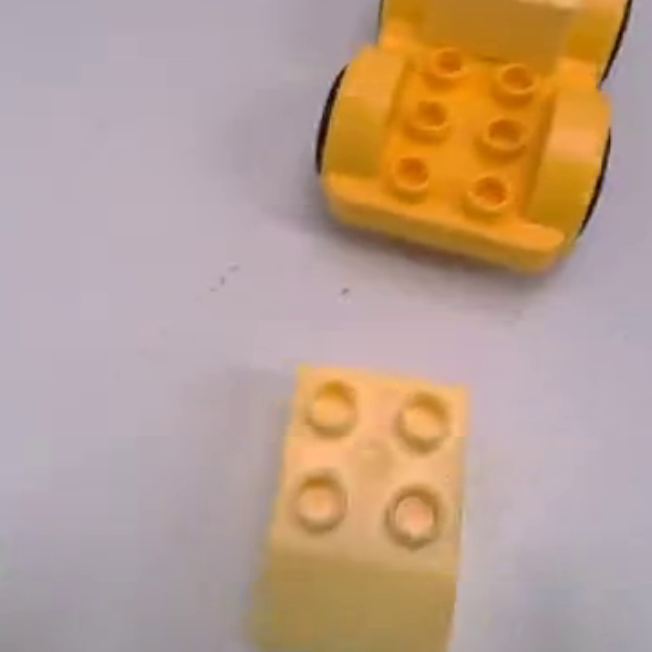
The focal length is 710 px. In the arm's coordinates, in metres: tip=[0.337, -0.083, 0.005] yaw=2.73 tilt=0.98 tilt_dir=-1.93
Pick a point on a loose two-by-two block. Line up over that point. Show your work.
Loose two-by-two block: pixel (366, 524)
Where the gripper would land: (342, 553)
Offset right in the image ≈ 0.003 m
Offset up in the image ≈ 0.005 m
Image right, in the arm's axes = (cos(yaw), sin(yaw)) = (cos(2.73), sin(2.73)) = (-0.916, 0.400)
Image up, in the arm's axes = (-sin(yaw), cos(yaw)) = (-0.400, -0.916)
Move = offset right × image right + offset up × image up = 0.003 × (-0.916, 0.400) + 0.005 × (-0.400, -0.916) = (-0.005, -0.003) m
New position = tip + move = (0.337, -0.083) + (-0.005, -0.003) = (0.332, -0.086) m
Length of the move = √((-0.005)² + (-0.003)²) = 0.006 m
Lined up before moving (within 0.02 m)? 0.006 < 0.02, so yes
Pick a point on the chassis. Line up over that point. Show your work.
Chassis: pixel (466, 136)
Where the gripper would land: (342, 553)
Offset right in the image ≈ 0.028 m
Offset up in the image ≈ 0.084 m
Image right, in the arm's axes = (cos(yaw), sin(yaw)) = (cos(2.73), sin(2.73)) = (-0.916, 0.400)
Image up, in the arm's axes = (-sin(yaw), cos(yaw)) = (-0.400, -0.916)
Move = offset right × image right + offset up × image up = 0.028 × (-0.916, 0.400) + 0.084 × (-0.400, -0.916) = (-0.059, -0.066) m
New position = tip + move = (0.337, -0.083) + (-0.059, -0.066) = (0.278, -0.149) m
Length of the move = √((-0.059)² + (-0.066)²) = 0.089 m
Lined up before moving (within 0.02 m)? 0.089 ≥ 0.02, so no
